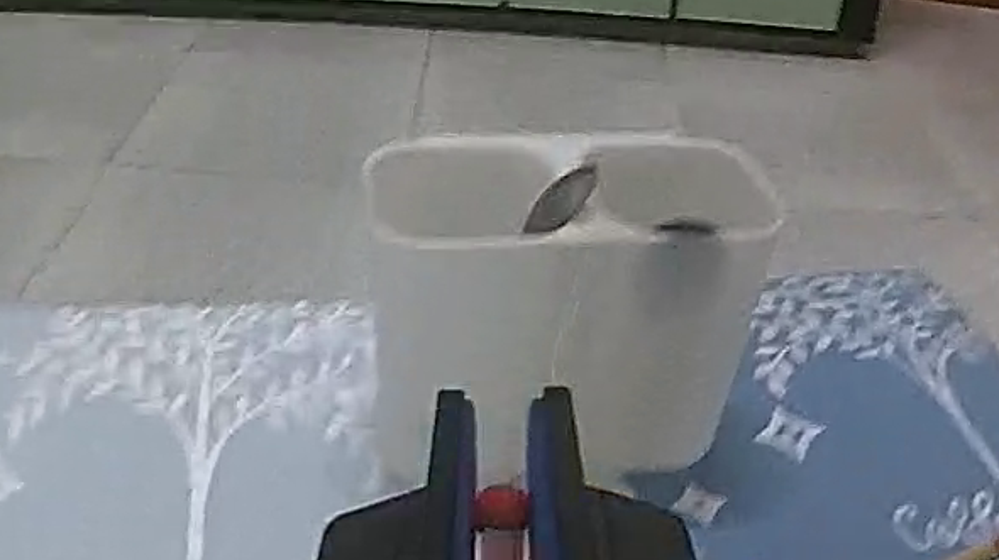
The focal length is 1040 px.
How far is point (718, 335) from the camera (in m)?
0.385
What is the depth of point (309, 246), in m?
1.471
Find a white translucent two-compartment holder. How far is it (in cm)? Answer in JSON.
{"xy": [625, 310], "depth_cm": 37.0}
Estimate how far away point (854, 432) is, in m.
0.442
